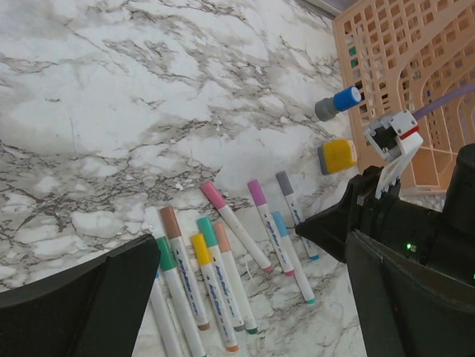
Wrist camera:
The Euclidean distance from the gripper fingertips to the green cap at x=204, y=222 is 186 mm.
